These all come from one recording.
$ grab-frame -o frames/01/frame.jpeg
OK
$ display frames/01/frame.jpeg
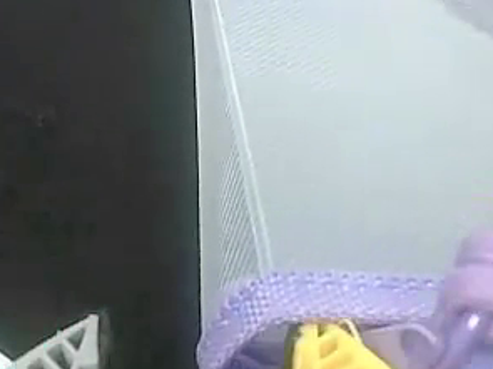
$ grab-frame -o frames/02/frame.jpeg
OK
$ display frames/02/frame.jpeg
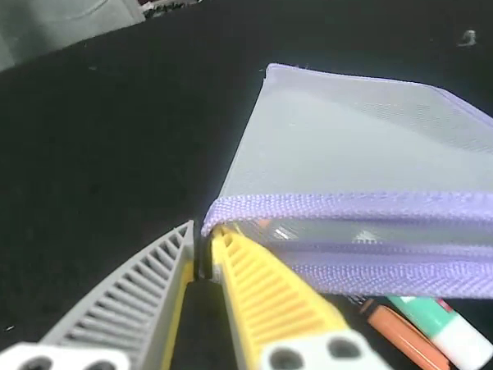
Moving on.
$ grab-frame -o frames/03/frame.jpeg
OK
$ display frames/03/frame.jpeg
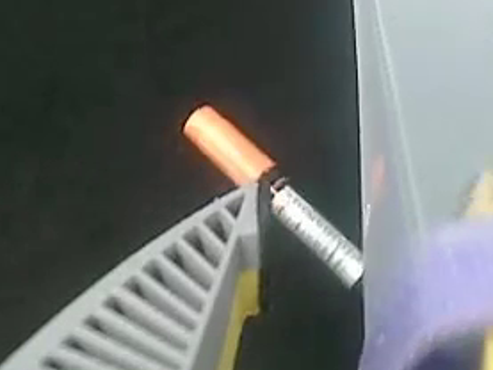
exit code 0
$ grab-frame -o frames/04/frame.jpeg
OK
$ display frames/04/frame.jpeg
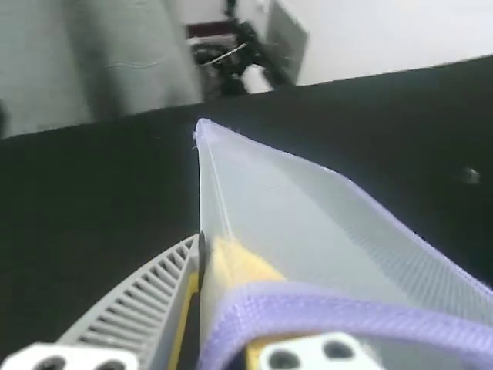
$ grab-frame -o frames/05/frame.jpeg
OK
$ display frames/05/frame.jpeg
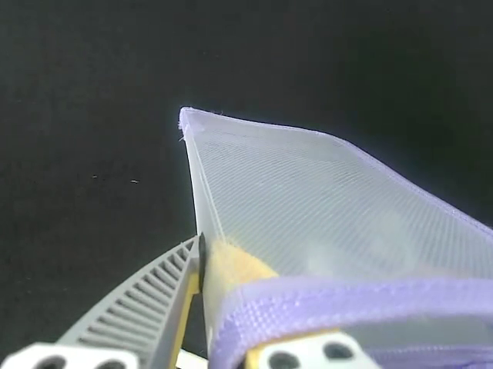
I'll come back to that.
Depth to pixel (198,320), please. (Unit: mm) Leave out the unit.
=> 271
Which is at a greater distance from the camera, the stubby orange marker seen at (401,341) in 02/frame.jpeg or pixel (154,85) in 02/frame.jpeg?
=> pixel (154,85) in 02/frame.jpeg
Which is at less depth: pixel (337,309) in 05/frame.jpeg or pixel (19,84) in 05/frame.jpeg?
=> pixel (337,309) in 05/frame.jpeg
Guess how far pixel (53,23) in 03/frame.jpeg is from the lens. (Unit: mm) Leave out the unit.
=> 247
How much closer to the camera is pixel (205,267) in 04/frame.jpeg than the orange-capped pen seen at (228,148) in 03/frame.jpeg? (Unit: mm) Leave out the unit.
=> 88
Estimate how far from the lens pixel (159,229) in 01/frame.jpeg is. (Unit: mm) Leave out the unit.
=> 240
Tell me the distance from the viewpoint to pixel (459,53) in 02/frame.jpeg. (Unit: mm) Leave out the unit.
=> 329
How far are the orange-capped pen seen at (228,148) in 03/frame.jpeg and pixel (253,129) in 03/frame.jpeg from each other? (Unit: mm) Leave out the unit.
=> 16
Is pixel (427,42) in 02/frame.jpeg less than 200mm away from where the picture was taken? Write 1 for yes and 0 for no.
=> 0
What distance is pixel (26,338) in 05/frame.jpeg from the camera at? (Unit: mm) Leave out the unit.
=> 269
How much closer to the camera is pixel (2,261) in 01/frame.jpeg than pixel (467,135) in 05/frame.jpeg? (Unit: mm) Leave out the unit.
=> 60
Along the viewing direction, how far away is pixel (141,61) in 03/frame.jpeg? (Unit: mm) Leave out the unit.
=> 239
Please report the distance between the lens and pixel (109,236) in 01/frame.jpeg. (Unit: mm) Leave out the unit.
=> 236
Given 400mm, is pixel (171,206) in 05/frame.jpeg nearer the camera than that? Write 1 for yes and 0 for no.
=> 1
